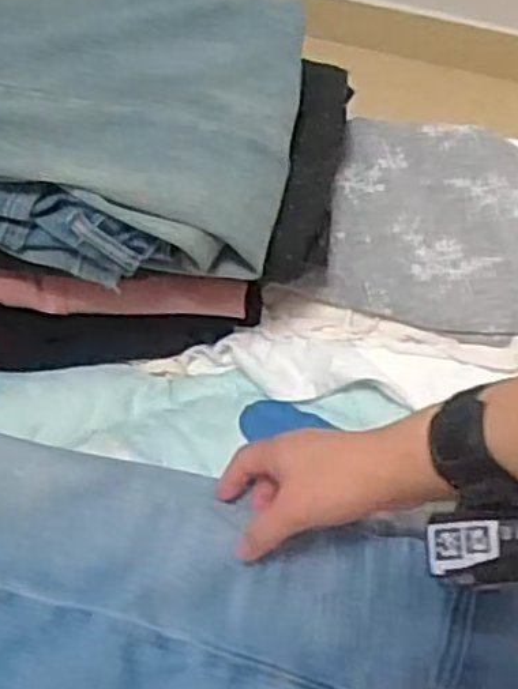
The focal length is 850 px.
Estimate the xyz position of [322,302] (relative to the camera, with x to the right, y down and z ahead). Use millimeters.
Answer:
(51, -35, 683)

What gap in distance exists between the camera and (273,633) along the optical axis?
55.0cm

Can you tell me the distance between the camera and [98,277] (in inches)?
22.80

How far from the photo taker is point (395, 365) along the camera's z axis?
674 mm

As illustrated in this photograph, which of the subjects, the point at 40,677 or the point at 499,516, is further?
the point at 40,677

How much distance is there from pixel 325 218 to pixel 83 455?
247 mm

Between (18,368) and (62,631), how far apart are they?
223 millimetres

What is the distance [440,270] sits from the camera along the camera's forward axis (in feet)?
2.154

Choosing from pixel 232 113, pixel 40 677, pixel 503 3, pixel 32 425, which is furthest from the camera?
pixel 503 3

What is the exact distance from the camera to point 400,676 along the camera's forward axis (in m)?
0.536

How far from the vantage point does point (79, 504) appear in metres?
0.587

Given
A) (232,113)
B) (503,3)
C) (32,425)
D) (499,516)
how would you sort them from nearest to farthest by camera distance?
(499,516) → (232,113) → (32,425) → (503,3)

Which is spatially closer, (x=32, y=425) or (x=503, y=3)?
(x=32, y=425)

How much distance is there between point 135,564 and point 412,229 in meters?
0.327

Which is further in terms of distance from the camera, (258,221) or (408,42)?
(408,42)

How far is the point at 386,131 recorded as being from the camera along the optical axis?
28.57 inches

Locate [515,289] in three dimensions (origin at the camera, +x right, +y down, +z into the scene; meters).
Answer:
(0.194, -0.043, 0.646)

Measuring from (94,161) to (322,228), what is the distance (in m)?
0.174

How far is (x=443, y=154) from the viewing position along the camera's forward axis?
2.307ft

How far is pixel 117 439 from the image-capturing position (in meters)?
0.652

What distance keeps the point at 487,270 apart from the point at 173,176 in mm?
261

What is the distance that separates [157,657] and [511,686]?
0.216 meters

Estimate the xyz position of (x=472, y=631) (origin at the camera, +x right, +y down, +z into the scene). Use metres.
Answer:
(0.130, 0.173, 0.538)
